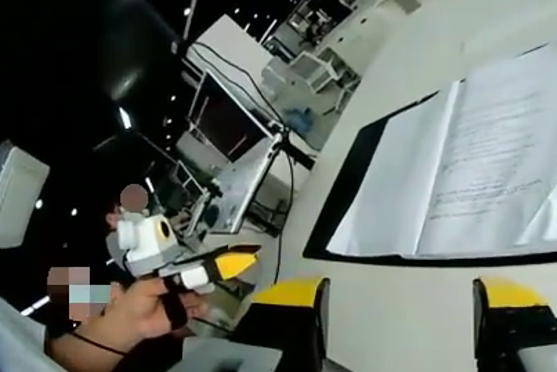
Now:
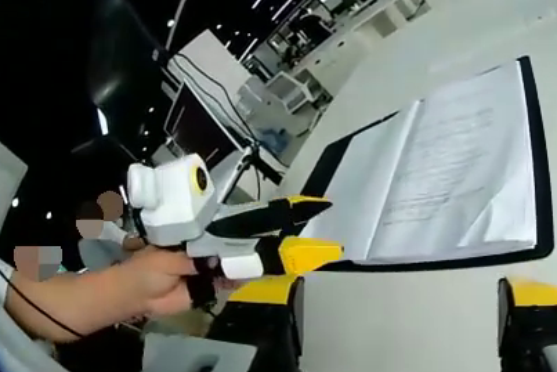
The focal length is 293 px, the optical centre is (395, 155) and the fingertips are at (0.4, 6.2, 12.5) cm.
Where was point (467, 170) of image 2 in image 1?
[521, 160]
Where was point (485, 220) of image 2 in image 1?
[544, 216]
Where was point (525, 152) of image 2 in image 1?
out of view
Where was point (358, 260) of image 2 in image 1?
[406, 255]
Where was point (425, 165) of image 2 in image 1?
[473, 153]
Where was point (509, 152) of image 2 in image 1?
out of view
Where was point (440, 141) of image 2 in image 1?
[487, 127]
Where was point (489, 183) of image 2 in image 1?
[546, 175]
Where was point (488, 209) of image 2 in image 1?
[547, 204]
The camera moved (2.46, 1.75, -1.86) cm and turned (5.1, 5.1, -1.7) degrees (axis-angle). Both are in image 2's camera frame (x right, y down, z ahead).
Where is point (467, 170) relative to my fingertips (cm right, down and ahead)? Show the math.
Match in image 1: (521, 160)
Lens distortion: too large to triangulate
Depth ≈ 30.7 cm
Right of the camera ≈ 7.8 cm
Down from the camera ≈ 1.6 cm
Offset = (right, down, depth) - fingertips = (7.8, 1.6, 30.7) - (0.4, 6.2, 12.5) = (7.4, -4.6, 18.2) cm
Would closing now pinch that exact spot? no
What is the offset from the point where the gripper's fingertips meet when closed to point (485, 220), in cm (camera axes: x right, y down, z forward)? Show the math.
Match in image 1: (544, 216)
Lens distortion: too large to triangulate
Depth ≈ 24.5 cm
Right of the camera ≈ 7.9 cm
Down from the camera ≈ 5.7 cm
Offset = (right, down, depth) - fingertips = (7.9, 5.7, 24.5) - (0.4, 6.2, 12.5) = (7.5, -0.5, 12.0) cm
Would closing now pinch that exact spot? no
